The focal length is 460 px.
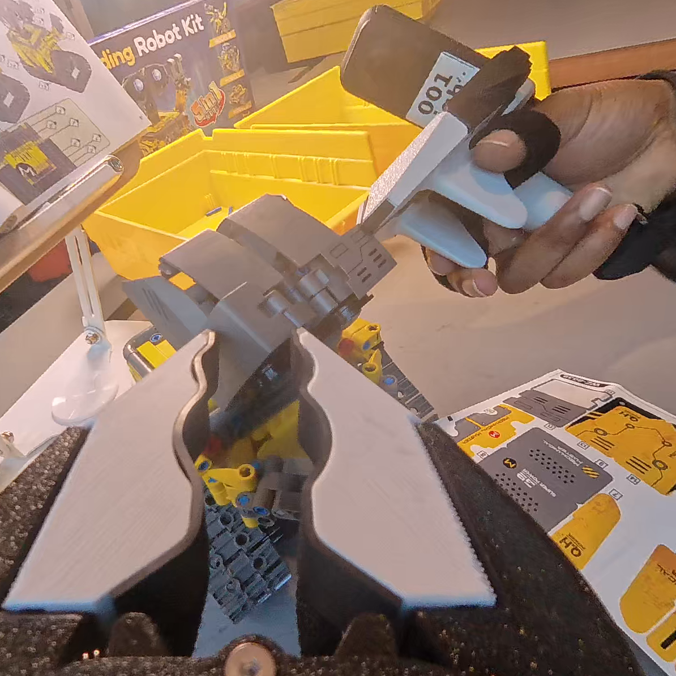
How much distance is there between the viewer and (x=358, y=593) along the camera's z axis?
6.6cm

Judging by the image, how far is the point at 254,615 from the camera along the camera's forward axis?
0.733ft

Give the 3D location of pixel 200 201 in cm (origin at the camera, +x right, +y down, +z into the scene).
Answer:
(-19.8, -18.8, 63.6)

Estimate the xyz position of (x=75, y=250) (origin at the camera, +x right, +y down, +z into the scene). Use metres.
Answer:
(-0.222, -0.073, 0.360)

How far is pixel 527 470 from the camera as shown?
0.24 meters

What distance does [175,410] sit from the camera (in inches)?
3.68

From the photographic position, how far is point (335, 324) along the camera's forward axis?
0.571 feet

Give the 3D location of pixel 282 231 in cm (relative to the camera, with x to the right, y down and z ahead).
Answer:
(-2.3, -4.0, 17.9)

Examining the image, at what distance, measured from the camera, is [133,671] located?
4.5 cm

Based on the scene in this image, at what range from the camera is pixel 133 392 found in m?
0.10

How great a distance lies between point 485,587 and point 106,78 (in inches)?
17.34

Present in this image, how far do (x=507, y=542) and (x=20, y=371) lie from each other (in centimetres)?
50.7

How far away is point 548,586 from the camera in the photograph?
68mm

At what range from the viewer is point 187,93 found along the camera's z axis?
0.65 metres

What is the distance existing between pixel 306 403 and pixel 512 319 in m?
0.31
